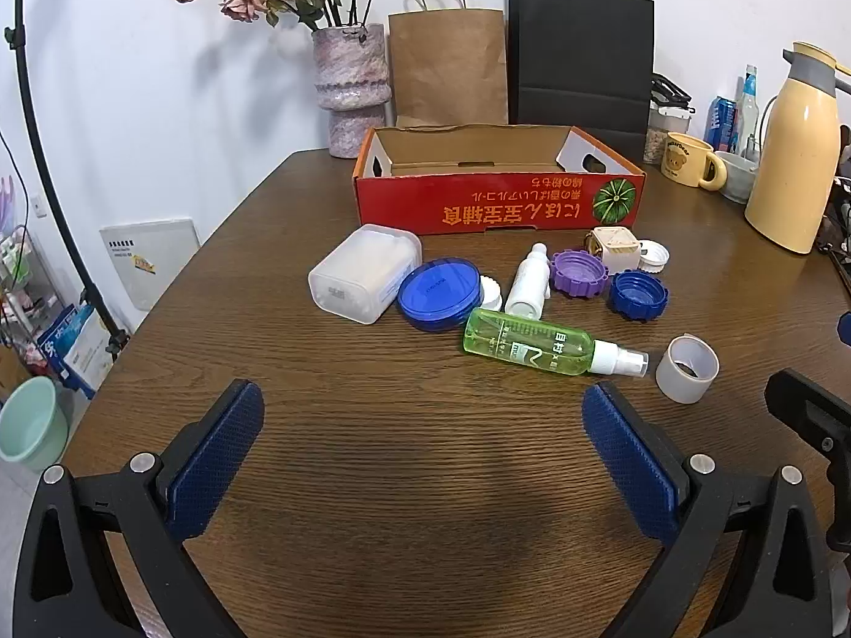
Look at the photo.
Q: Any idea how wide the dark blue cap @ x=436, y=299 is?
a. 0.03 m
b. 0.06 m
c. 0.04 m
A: b.
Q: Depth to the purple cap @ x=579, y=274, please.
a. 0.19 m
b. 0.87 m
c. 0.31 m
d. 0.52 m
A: c.
